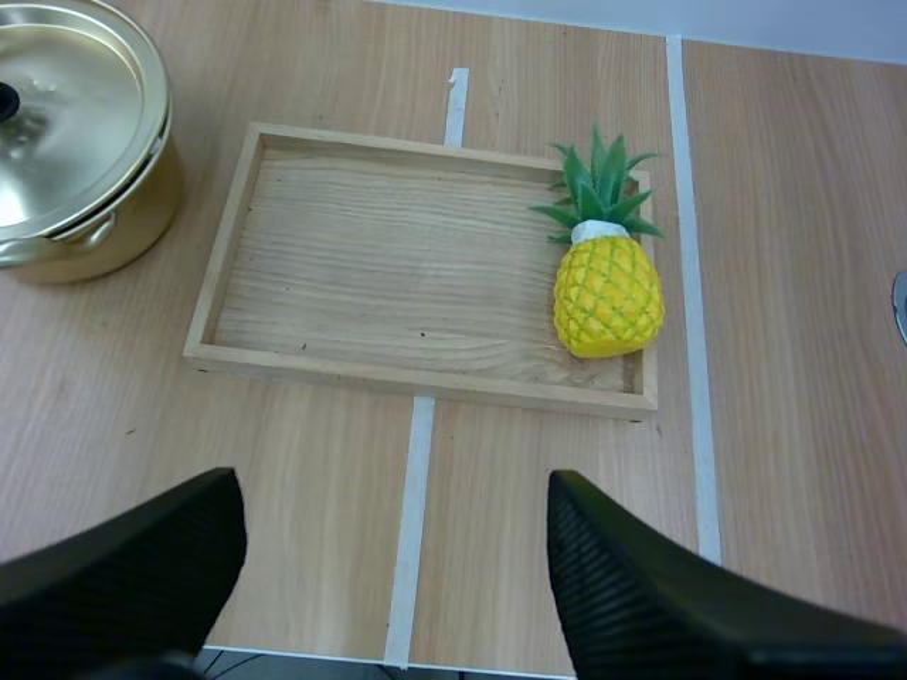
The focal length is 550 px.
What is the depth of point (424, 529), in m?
0.296
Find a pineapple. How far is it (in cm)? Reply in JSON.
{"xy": [610, 303], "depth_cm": 27.6}
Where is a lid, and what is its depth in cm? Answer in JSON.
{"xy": [87, 91], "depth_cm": 29.1}
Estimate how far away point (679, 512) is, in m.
0.307
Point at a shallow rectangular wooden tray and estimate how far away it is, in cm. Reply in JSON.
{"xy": [389, 265], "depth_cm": 33.8}
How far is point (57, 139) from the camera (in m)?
0.278
